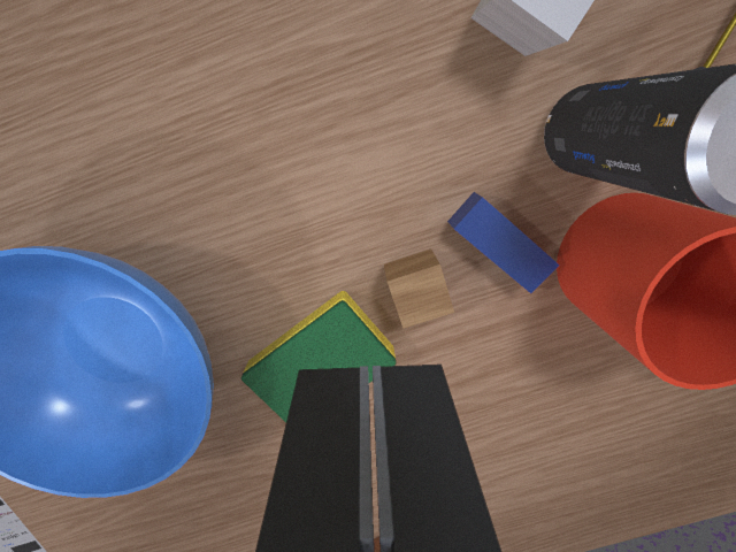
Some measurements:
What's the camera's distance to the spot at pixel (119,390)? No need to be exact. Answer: 327 millimetres.
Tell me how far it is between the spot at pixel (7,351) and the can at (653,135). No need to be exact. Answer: 391 millimetres.
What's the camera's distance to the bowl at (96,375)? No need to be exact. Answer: 323 millimetres.
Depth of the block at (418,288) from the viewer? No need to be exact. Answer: 274 millimetres.
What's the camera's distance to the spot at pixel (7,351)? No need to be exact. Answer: 298 millimetres.
